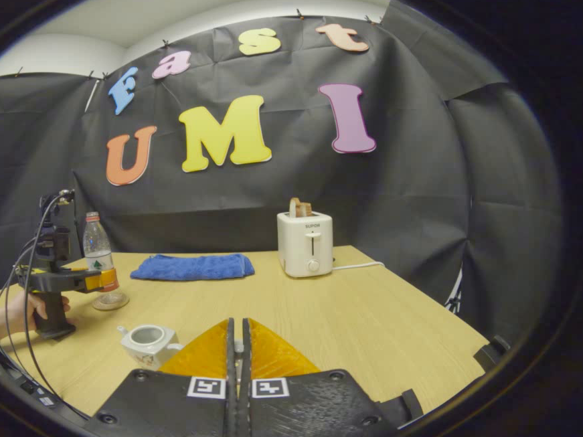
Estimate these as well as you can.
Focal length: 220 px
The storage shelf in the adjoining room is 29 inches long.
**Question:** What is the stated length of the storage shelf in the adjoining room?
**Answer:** The storage shelf in the adjoining room is stated to be 29 inches long.

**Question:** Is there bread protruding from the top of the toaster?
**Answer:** Yes, there is.

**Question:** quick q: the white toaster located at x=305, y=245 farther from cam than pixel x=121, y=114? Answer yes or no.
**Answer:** no

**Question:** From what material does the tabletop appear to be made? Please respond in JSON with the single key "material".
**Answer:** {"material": "wood"}

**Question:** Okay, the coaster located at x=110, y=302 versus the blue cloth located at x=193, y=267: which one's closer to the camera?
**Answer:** the coaster

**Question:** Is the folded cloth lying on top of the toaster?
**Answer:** No, the folded cloth is lying on the table to the left of the toaster.

